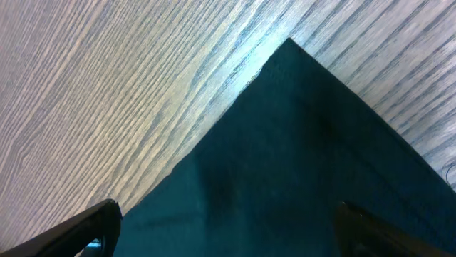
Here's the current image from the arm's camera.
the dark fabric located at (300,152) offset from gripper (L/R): 4.4 centimetres to the right.
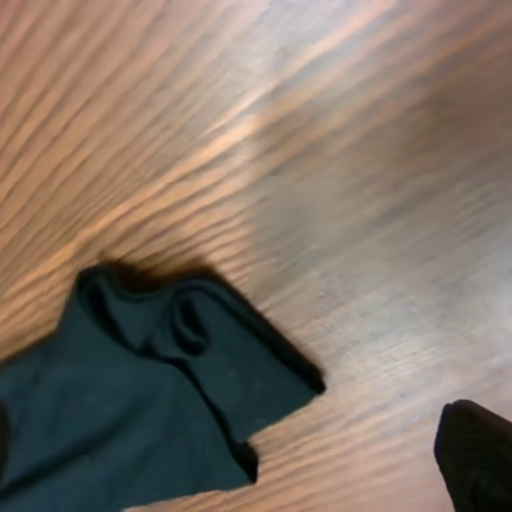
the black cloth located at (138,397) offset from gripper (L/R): 5.3 centimetres to the left.
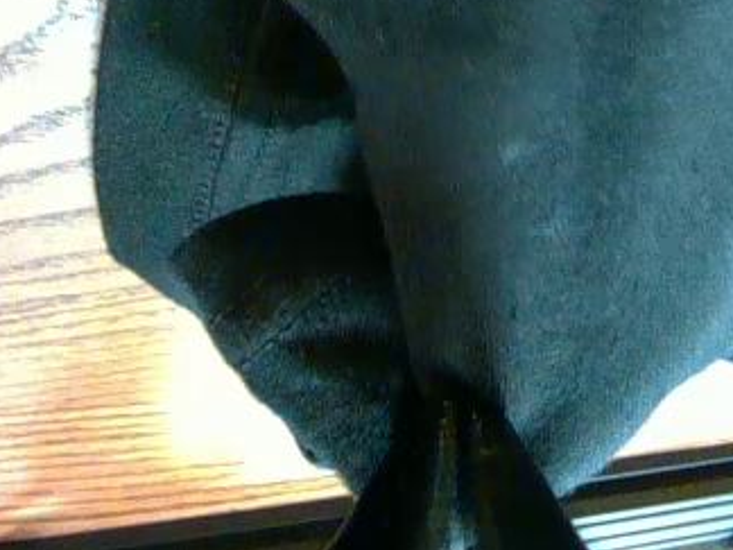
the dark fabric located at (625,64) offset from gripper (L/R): 2.7 centimetres to the right.
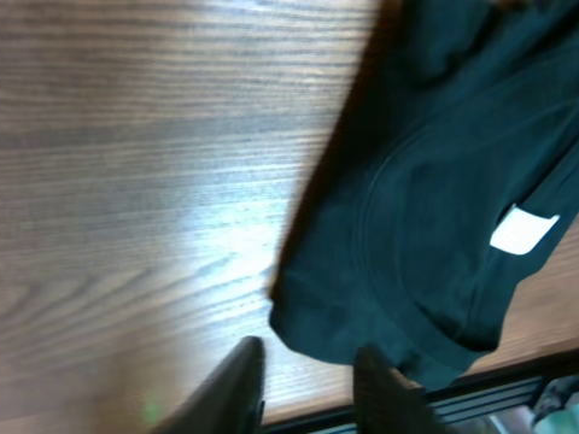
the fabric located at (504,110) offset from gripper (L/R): 8.8 centimetres to the right.
